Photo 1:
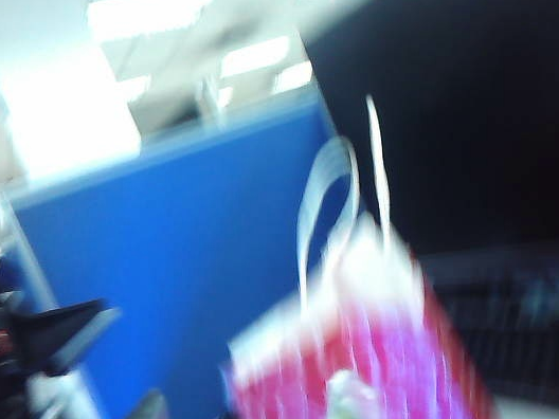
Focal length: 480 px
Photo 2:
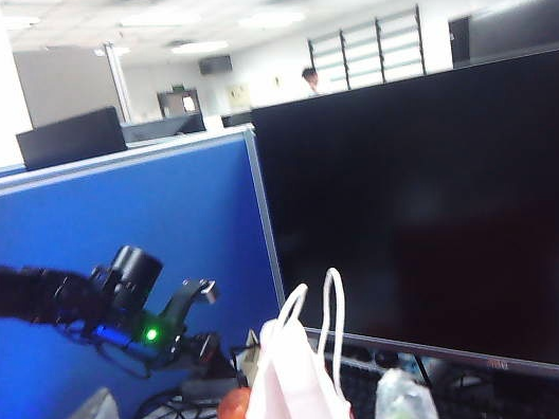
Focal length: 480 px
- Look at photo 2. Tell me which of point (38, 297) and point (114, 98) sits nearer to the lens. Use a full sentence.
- In the comparison between point (38, 297) and point (114, 98), the closer to the camera is point (38, 297).
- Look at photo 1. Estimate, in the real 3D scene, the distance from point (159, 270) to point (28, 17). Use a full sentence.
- The distance of point (159, 270) from point (28, 17) is about 286.4 centimeters.
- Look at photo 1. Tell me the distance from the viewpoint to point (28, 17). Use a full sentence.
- The depth at point (28, 17) is 298.0 centimeters.
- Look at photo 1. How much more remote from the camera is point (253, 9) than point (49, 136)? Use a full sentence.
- The additional distance from the camera to point (253, 9), beyond point (49, 136), is 248.4 centimeters.
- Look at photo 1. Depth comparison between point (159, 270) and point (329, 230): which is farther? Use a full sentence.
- Measured from the camera, the farther of point (159, 270) and point (329, 230) is point (329, 230).
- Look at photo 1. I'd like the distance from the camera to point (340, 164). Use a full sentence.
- The camera is separated from point (340, 164) by 100.1 centimeters.
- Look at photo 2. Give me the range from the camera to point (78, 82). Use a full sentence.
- Point (78, 82) lies at roughly 315.1 centimeters from the camera.
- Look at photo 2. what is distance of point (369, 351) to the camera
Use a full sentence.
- Point (369, 351) appears at a camera distance of 84.6 centimeters.
